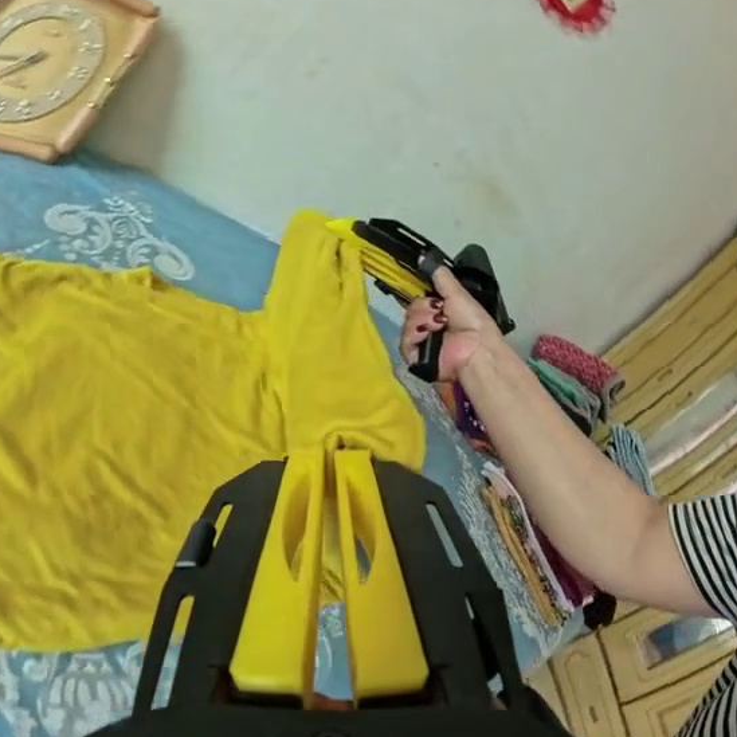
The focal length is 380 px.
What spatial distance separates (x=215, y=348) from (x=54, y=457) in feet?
1.096

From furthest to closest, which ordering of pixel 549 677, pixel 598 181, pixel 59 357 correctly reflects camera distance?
pixel 549 677 → pixel 598 181 → pixel 59 357

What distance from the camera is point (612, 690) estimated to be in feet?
4.633

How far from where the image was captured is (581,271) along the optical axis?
1.719m

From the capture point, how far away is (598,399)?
1.586 m

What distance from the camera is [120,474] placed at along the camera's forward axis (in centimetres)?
30.2

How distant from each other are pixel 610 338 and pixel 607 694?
7.182ft

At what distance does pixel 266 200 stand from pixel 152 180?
342mm

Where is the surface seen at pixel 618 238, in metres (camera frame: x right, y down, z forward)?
(1.216, -0.696, 1.629)

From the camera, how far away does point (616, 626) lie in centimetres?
160.4

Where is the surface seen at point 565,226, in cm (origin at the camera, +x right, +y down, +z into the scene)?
(84.9, -64.8, 150.7)

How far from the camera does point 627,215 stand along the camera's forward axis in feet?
5.071

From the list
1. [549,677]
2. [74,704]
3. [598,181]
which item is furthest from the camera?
[549,677]

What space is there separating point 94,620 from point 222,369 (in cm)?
40.4

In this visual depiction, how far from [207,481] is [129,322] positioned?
10.13 inches

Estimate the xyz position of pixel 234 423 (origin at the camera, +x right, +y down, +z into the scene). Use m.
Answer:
(-0.181, 0.070, 0.483)

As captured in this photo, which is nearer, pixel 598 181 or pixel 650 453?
pixel 598 181

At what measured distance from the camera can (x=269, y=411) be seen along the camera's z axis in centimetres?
56.0

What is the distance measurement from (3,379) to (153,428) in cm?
17.8

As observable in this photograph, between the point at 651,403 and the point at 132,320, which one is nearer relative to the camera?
the point at 132,320

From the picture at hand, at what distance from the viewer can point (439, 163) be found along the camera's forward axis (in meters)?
1.189

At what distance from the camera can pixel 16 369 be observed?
0.942ft

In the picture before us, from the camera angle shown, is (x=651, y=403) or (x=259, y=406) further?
(x=651, y=403)
